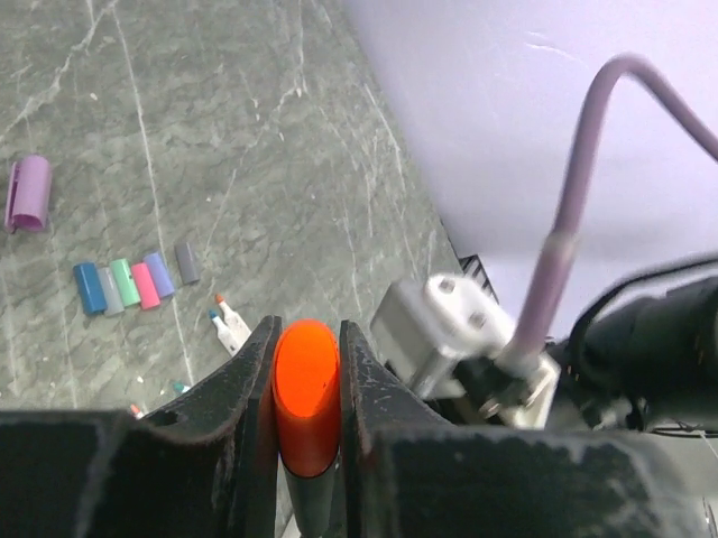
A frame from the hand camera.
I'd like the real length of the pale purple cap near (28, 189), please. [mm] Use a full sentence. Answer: The estimated length of the pale purple cap near (28, 189) is 42mm.
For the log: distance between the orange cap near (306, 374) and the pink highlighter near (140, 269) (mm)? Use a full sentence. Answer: The estimated distance from the pink highlighter near (140, 269) to the orange cap near (306, 374) is 252mm.
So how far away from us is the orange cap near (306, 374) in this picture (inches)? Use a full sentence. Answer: Along the camera's viewing axis, the orange cap near (306, 374) is 4.1in out.
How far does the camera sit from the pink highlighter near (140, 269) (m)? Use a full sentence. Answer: The camera sees the pink highlighter near (140, 269) at a depth of 0.322m.
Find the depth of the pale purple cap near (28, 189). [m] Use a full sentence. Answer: Looking through the camera, the pale purple cap near (28, 189) is about 0.270m away.
